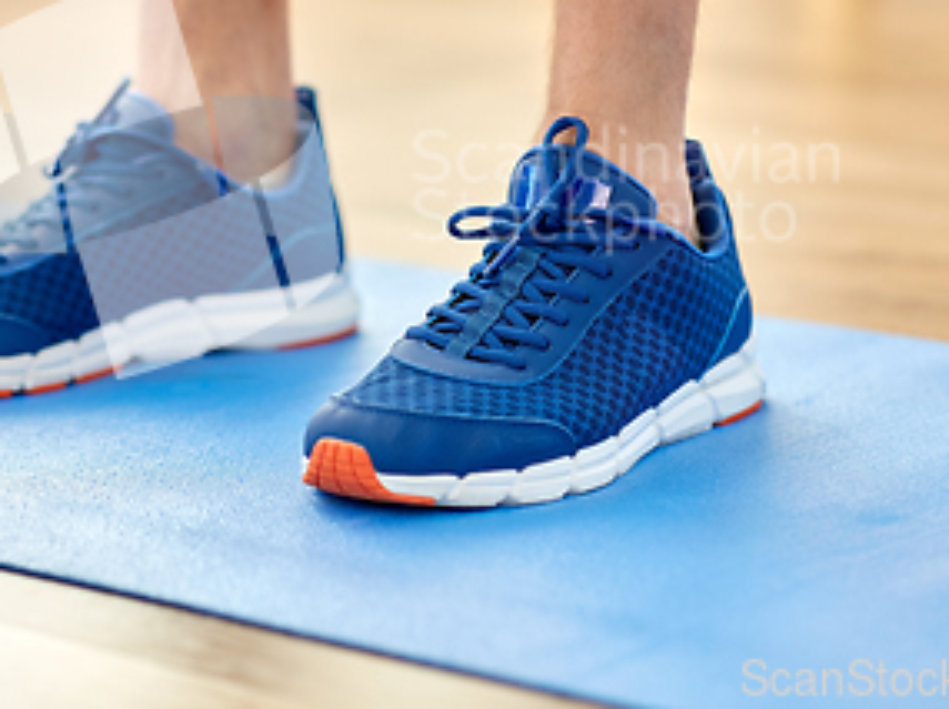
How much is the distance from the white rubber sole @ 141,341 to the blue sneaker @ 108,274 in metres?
~0.04m.
